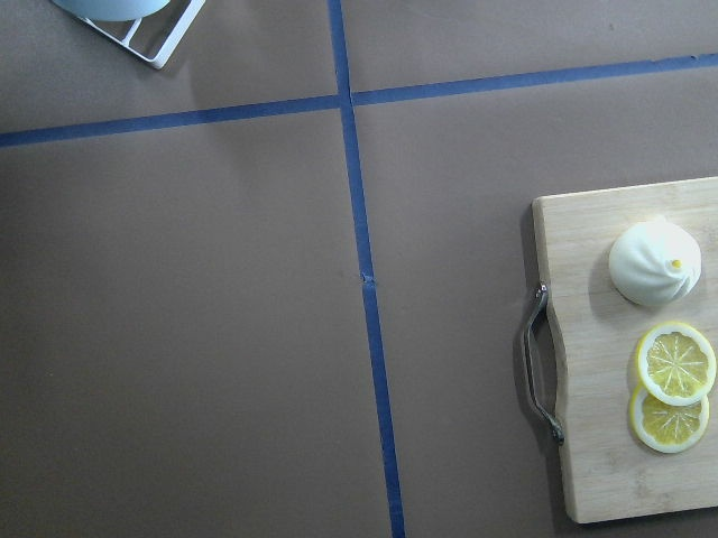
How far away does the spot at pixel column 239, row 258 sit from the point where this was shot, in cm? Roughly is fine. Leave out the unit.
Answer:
38
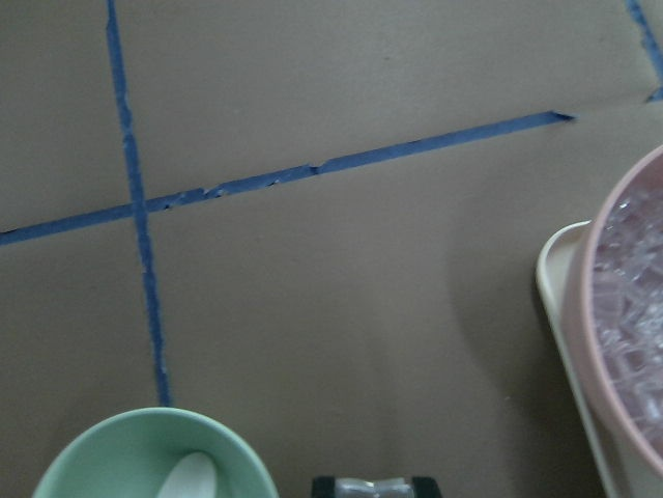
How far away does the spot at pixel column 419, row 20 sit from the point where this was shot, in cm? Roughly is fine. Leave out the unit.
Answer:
37
